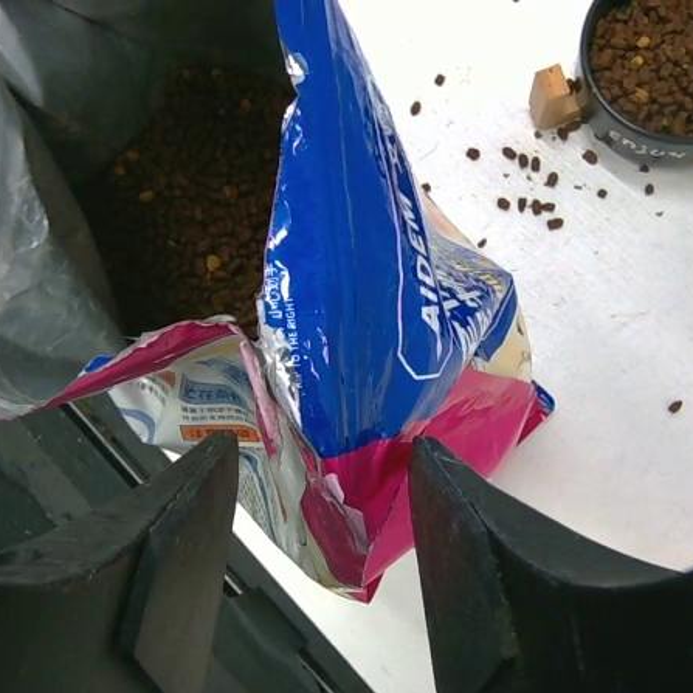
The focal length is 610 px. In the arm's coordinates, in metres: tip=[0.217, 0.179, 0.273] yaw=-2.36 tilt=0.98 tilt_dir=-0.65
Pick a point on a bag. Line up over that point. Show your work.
Bag: at (391, 341)
Spot straight below the gripper: (322, 446)
Gap right in the picture ≈ 0.018 m
Gap up in the picture ≈ 0.023 m
Picture right, in the arm's axes = (cos(yaw), sin(yaw)) = (cos(-2.36), sin(-2.36)) = (-0.710, -0.704)
Picture up, in the arm's axes = (-sin(yaw), cos(yaw)) = (0.704, -0.710)
Move = gap right × picture right + gap up × picture up = 0.018 × (-0.710, -0.704) + 0.023 × (0.704, -0.710) = (0.003, -0.029) m
New position = tip + move = (0.217, 0.179) + (0.003, -0.029) = (0.220, 0.150) m
Length of the move = √(0.003² + (-0.029)²) = 0.029 m
Lined up to begin with (within 0.02 m)? 0.029 ≥ 0.02, so no
